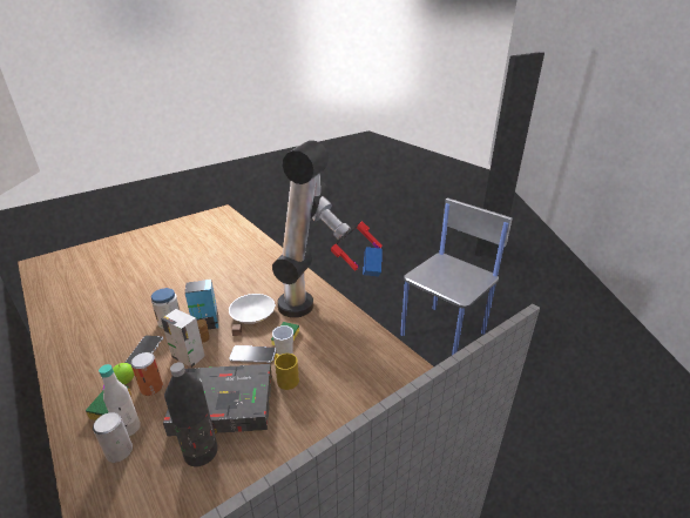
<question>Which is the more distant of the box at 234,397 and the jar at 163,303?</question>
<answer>jar</answer>
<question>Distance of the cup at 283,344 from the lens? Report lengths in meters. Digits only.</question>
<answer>1.4</answer>
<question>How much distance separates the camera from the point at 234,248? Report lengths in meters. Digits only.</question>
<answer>2.1</answer>
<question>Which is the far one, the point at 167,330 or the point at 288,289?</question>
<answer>point at 288,289</answer>
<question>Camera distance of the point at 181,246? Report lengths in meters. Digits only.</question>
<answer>2.1</answer>
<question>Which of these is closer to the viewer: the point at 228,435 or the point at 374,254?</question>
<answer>point at 228,435</answer>
